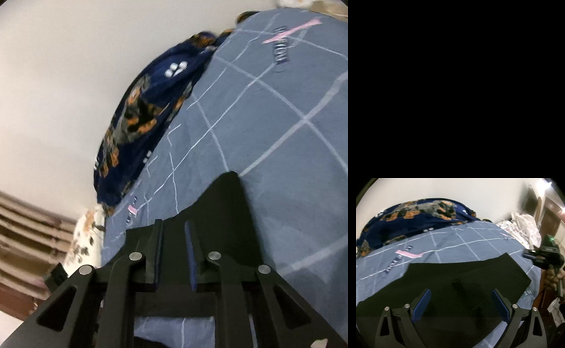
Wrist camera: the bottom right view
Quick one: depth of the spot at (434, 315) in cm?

Estimated at 12.8 centimeters.

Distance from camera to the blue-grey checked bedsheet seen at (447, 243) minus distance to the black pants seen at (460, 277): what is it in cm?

It's 9.9 centimeters farther away.

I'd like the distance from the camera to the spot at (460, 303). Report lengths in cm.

15.7 centimeters or so.

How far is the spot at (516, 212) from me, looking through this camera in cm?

Its depth is about 78.8 centimeters.

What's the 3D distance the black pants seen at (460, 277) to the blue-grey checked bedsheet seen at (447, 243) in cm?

My estimate is 16.0 centimeters.

